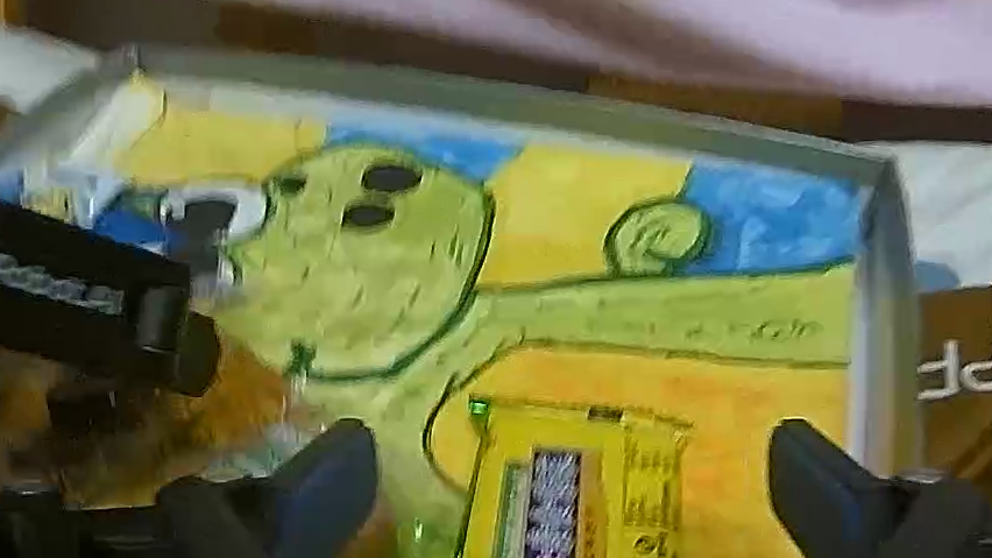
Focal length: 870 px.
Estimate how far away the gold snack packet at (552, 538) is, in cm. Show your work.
Actual size ≈ 4.9 cm
Endpoints: (464, 534), (678, 545)
Apparent size = √((678 - 464)² + (545 - 534)²) = 214 px
Depth = focal length × actual size / apparent size = 870 × 4.9 / 214 = 19.9 cm
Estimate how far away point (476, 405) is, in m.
0.230
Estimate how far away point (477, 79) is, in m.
0.351
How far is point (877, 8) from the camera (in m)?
0.345
